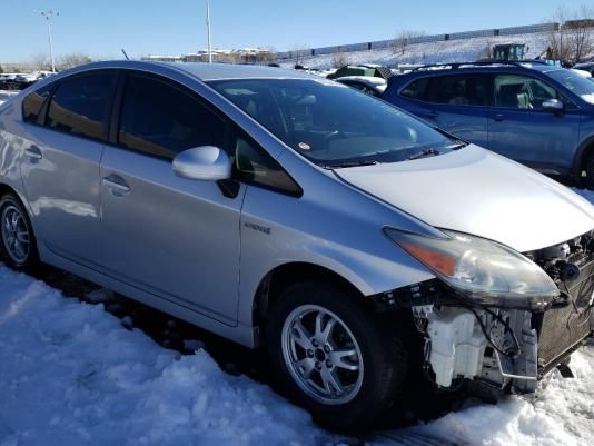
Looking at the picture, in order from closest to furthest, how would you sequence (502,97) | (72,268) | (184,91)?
1. (184,91)
2. (72,268)
3. (502,97)

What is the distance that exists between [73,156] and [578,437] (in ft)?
10.7

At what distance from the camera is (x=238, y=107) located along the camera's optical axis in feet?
10.5

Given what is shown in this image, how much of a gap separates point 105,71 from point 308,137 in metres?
1.64

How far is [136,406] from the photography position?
9.61ft

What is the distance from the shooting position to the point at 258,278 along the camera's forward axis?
294cm

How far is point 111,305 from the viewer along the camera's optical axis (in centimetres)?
419

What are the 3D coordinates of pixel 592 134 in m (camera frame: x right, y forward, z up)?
(3.82, 7.74, 1.15)

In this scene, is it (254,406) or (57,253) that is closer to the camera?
(254,406)

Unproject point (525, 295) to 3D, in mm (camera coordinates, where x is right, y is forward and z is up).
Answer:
(929, 2440, -294)

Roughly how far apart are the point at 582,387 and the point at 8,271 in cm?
404

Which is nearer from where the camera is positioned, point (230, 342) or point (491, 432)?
point (491, 432)

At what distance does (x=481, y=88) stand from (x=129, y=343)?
6.79 m

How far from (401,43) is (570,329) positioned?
259ft

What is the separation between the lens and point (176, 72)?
3562 millimetres

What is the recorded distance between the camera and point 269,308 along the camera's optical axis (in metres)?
3.01

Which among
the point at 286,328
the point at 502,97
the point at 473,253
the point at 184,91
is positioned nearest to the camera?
the point at 473,253

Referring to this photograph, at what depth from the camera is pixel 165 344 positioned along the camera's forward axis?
3.66 m

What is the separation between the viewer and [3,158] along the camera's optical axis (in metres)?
4.57

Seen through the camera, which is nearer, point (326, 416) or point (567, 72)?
point (326, 416)

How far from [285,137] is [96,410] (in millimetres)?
1628

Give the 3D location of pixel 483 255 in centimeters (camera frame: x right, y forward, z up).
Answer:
(77, 248, -13)

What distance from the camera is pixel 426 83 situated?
9098mm
